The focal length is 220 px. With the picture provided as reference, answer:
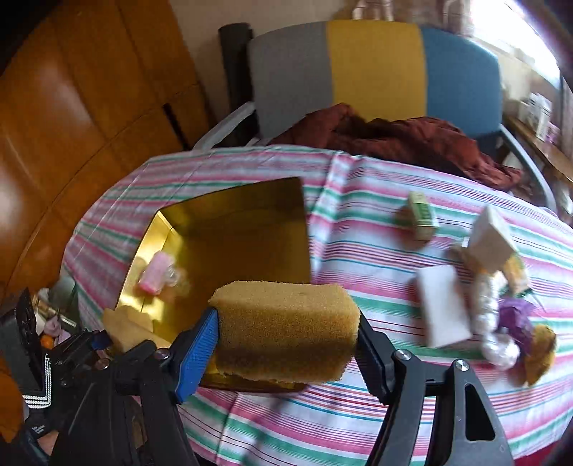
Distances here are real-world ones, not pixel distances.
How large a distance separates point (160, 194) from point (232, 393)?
1.652 ft

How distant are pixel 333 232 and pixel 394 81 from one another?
2.463 ft

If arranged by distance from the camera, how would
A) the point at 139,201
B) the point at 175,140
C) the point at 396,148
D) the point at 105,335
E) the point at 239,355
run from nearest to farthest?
the point at 239,355 → the point at 105,335 → the point at 396,148 → the point at 139,201 → the point at 175,140

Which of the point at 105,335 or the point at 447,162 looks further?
the point at 447,162

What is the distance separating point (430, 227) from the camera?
9.70 inches

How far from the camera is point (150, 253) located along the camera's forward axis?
342 mm

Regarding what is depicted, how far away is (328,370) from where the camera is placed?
0.319 ft

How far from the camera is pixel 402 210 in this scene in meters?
0.30

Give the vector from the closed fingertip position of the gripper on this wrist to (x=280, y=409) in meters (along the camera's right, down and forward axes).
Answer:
(-0.002, 0.128, 0.058)

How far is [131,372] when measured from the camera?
2.46 inches

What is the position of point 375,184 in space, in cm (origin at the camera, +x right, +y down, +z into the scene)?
(16.4, -11.5, 34.6)

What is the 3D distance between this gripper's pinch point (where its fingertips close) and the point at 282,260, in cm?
17.0

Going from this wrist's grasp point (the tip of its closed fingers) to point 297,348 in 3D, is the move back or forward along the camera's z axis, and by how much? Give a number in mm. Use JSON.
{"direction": "back", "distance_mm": 30}

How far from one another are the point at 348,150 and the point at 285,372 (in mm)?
498

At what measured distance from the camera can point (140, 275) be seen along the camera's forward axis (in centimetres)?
31.0

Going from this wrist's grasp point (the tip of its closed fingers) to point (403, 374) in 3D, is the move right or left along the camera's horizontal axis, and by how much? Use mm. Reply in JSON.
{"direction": "right", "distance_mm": 43}

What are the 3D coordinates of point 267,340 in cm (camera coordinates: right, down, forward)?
(-0.7, 4.4, 10.2)

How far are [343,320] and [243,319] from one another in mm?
49

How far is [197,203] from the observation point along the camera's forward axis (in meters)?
0.36

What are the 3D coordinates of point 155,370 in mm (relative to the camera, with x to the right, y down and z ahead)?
(-45, 43, 61)

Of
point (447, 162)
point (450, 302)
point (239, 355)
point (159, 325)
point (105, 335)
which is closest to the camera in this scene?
point (239, 355)

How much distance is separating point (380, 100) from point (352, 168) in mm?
555

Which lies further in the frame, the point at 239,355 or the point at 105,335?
the point at 105,335

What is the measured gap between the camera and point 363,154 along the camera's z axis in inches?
17.51

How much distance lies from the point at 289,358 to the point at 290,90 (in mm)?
999

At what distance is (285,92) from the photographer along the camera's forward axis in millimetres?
783
